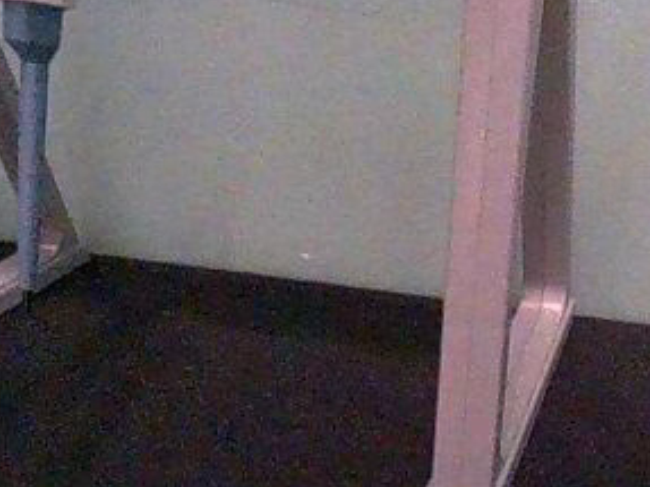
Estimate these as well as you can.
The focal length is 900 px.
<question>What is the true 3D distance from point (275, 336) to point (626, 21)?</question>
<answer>21.4 cm.</answer>
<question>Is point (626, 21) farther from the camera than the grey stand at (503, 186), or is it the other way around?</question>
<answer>Point (626, 21).</answer>
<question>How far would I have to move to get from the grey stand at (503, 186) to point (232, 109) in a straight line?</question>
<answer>23.5 cm.</answer>
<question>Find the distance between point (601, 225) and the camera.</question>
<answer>42.0 cm.</answer>
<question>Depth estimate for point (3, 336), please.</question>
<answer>44.9 cm.</answer>
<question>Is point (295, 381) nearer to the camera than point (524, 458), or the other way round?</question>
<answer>Point (524, 458).</answer>
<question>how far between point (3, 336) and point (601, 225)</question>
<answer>29.4 cm.</answer>
